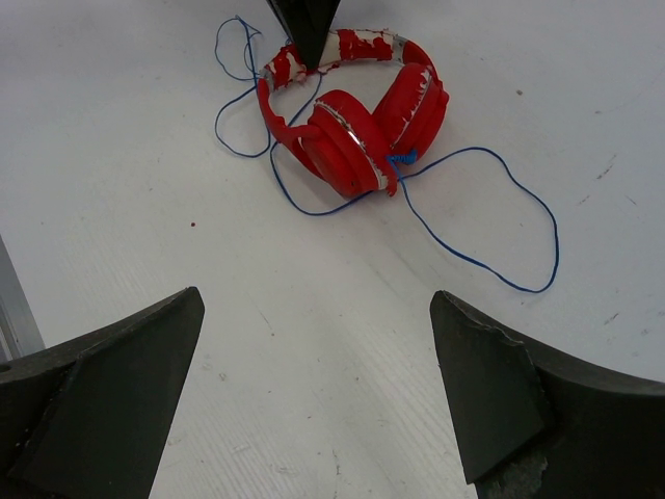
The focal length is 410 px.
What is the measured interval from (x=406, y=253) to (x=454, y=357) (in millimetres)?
214

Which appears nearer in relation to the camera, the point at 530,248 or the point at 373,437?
the point at 373,437

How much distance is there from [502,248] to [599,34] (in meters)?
0.280

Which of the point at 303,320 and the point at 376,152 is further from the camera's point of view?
the point at 303,320

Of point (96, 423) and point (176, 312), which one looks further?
point (176, 312)

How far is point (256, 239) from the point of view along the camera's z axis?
349mm

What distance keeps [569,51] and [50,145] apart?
54.0 cm

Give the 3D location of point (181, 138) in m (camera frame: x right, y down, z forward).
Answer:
(-0.149, -0.115, 0.399)

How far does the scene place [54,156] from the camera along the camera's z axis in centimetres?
40.1

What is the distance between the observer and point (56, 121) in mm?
420

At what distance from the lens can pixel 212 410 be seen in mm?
294

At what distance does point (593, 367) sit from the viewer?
0.274 ft

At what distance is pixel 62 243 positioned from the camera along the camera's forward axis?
35.9 centimetres

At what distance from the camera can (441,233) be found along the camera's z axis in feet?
1.119

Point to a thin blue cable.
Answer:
(488,266)

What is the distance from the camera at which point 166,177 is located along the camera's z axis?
382 mm

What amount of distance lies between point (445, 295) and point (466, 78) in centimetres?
34.3

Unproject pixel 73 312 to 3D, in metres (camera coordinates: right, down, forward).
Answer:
(-0.214, 0.047, 0.332)
